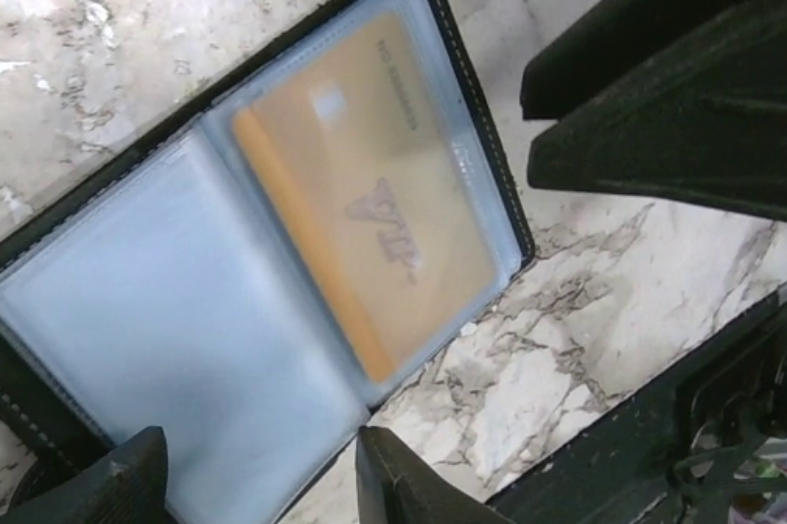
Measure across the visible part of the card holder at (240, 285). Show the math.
Physical size: about 9.5 cm
Opposite edges: (157, 129), (383, 398)
Apparent size = sqrt((383 - 157)^2 + (398 - 129)^2) = 351 px
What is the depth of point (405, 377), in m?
0.200
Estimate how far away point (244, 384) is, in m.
0.171
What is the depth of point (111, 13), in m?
0.141
